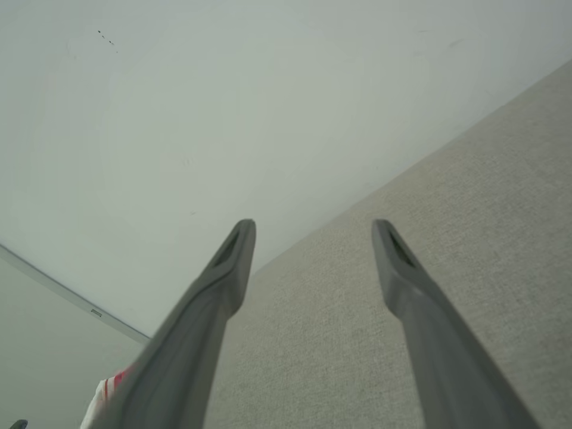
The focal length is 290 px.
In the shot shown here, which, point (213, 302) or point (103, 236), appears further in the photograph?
point (103, 236)

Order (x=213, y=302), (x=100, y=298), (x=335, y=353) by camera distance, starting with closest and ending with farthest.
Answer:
1. (x=213, y=302)
2. (x=335, y=353)
3. (x=100, y=298)

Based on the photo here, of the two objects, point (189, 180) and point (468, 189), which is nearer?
point (468, 189)

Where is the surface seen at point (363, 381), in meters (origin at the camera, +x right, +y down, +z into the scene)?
(0.062, 0.135, 0.230)

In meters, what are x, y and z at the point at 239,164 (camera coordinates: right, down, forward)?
(-0.104, -0.112, 0.664)

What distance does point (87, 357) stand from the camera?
0.967 metres

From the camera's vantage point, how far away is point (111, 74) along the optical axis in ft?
2.006

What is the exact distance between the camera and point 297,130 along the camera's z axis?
596 millimetres

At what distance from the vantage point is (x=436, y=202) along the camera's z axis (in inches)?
12.27

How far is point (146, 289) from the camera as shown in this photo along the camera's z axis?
97.0cm

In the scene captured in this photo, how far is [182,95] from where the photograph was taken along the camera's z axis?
60.6cm

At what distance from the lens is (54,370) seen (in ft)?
2.949

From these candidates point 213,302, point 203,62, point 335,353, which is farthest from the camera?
point 203,62

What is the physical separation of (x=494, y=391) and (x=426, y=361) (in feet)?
0.048

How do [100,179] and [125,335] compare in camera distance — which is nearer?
[100,179]

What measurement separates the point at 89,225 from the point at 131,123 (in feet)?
1.218

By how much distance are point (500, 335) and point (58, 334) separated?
1.187 meters

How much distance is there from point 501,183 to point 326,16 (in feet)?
1.329

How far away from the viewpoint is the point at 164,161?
27.46 inches

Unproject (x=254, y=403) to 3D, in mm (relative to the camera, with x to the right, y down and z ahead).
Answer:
(-34, 199, 309)

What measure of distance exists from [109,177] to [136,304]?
48.6 cm

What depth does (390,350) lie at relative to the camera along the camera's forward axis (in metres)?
0.229

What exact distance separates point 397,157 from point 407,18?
0.807ft
